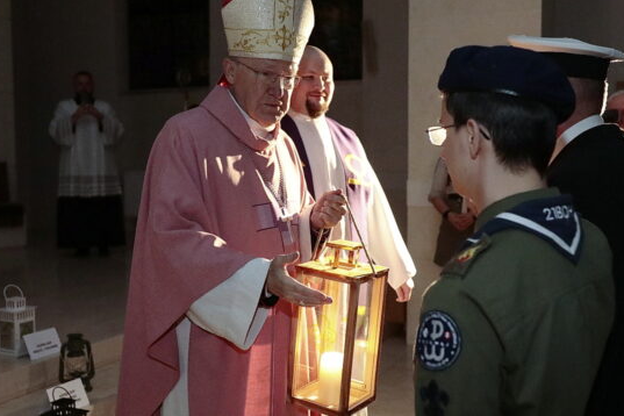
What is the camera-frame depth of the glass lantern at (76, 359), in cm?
384.4
